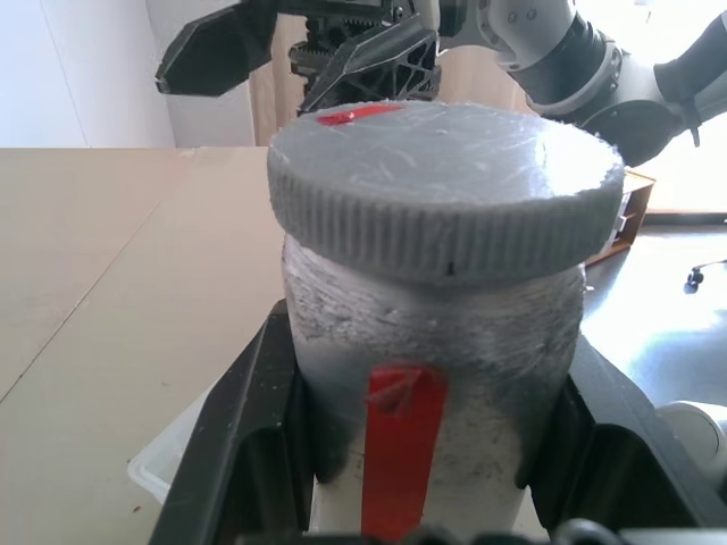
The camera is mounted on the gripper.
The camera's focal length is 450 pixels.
Query: camera to the spot at pixel 24,286 distance pls
Report lengths in centimeters. A rough figure will do.
Result: 37
Query: camera to the spot at pixel 523,61 distance pls
Report lengths in centimeters. A rough figure will do.
Result: 27
Query: camera to the spot at pixel 386,504 distance pls
Report lengths in centimeters. A rough figure will do.
Result: 7
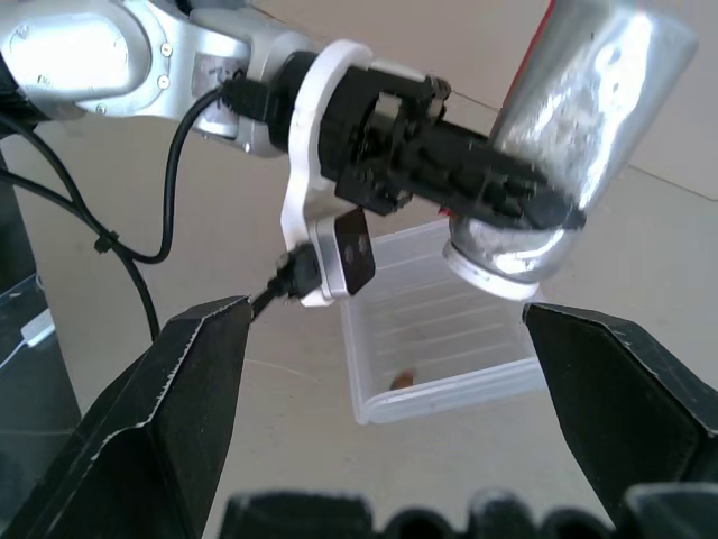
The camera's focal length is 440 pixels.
Query: camera to the spot at pixel 73,45 distance pls
Report lengths in centimeters. A rough figure will do.
Result: 19
Query: camera to the spot at pixel 379,440 distance pls
Report lengths in centimeters. A rough figure will do.
Result: 24
Query: camera to the spot at pixel 81,112 distance pls
Report lengths in centimeters. A rough figure will do.
Result: 22
